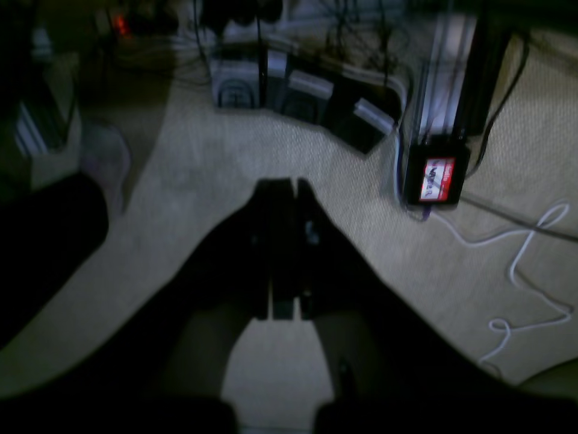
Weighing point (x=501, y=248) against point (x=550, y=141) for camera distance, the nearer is point (x=550, y=141).
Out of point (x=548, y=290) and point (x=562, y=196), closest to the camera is point (x=562, y=196).
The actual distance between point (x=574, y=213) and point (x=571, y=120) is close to 19 centimetres.
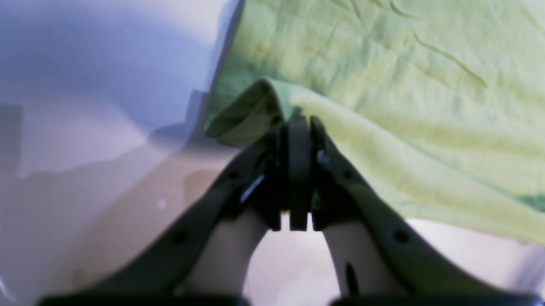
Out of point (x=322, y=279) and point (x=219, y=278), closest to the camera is point (x=219, y=278).
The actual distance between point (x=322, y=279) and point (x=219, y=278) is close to 16 centimetres.
